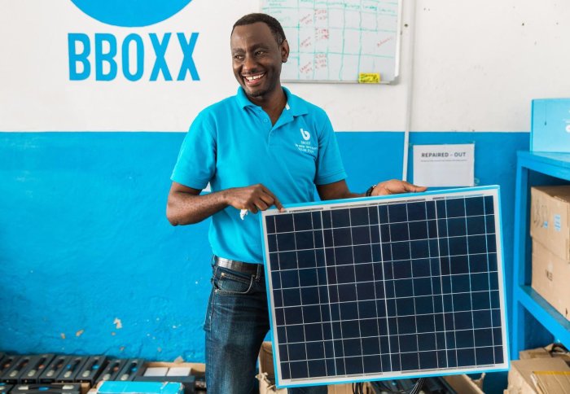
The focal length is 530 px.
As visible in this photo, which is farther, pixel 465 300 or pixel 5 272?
pixel 5 272

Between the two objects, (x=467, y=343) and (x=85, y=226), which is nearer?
(x=467, y=343)

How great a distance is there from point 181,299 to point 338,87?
4.69 ft

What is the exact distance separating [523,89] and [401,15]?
74cm

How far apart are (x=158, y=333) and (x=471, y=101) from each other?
6.92ft

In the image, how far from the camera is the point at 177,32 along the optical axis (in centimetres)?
273

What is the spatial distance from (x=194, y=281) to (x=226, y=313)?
1.29 metres

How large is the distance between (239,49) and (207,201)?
0.49m

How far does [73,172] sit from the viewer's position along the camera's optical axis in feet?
9.34

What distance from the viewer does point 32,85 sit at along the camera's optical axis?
9.21ft

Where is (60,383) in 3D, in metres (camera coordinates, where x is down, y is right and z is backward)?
(0.96, -1.16, -2.73)

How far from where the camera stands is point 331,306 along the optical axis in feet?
5.16

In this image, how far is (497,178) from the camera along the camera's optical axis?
9.11ft

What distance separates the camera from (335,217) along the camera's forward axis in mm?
1528

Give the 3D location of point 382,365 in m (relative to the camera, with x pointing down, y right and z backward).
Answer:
(0.51, 0.29, -1.59)

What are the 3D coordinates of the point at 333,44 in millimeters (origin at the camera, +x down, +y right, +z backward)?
(-769, 244, -2660)

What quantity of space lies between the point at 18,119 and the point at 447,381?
101 inches

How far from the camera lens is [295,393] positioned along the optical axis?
5.82 ft

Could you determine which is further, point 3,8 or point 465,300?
point 3,8

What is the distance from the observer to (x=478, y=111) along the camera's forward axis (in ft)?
8.98

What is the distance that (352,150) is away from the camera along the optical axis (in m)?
2.78
